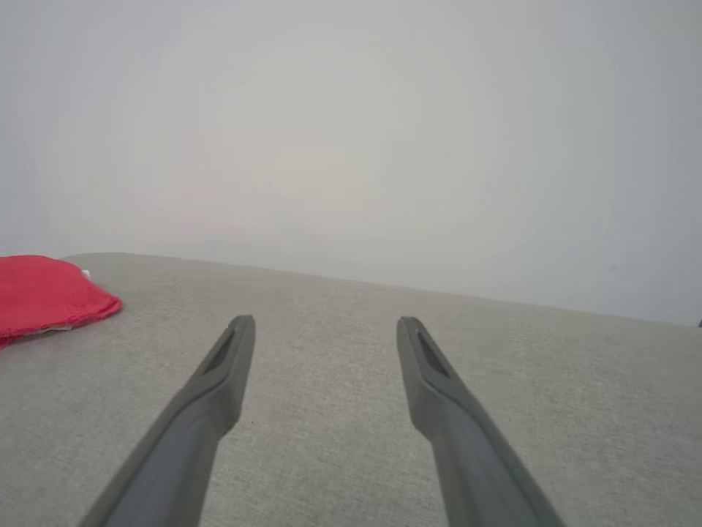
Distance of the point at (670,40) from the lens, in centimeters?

39.4 centimeters

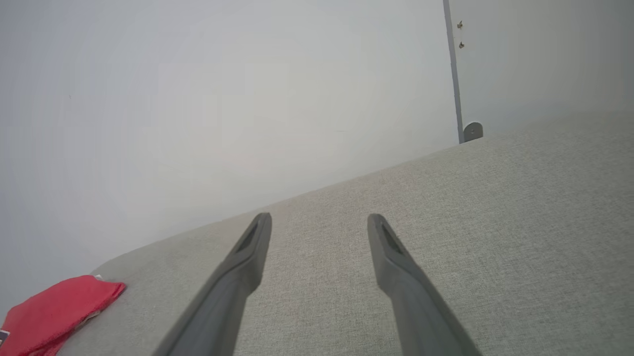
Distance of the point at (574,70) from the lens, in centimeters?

50.4 centimeters

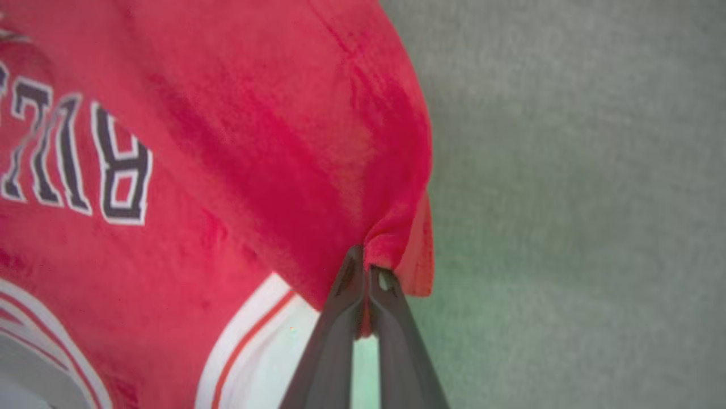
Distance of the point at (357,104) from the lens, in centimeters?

11.6 centimeters

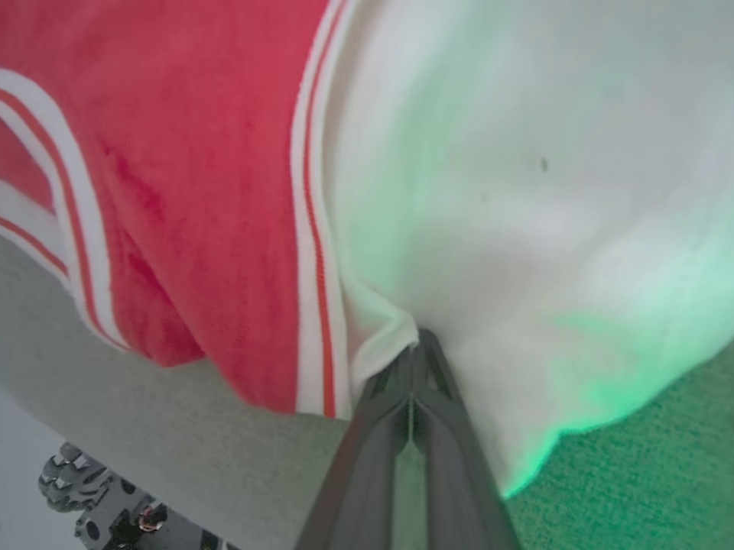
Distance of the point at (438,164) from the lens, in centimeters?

7.8 centimeters

